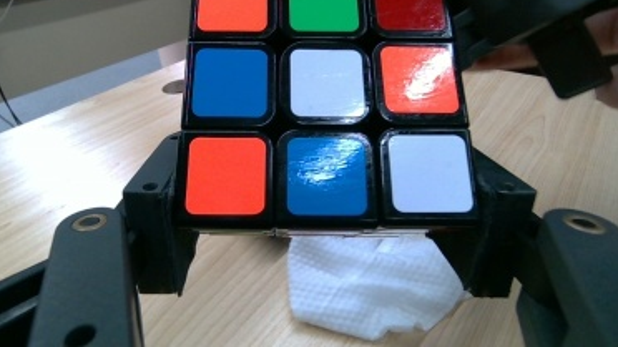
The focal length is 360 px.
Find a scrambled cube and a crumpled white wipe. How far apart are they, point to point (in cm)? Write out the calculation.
Scrambled cube: pixel (324, 97), depth ≈ 8.2 cm
Crumpled white wipe: pixel (372, 286), depth ≈ 20.7 cm
Offset in the image plane ≈ 10.2 cm
Depth offset = 20.7 - 8.2 = 12.5 cm
Distance = √(offset in the image plane² + depth offset²) = √(10.2² + 12.5²) = 16.1 cm
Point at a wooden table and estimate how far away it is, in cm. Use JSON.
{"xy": [27, 173], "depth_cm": 34.4}
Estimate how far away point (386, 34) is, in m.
0.09
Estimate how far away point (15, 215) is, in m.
0.29
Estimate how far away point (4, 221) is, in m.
0.29
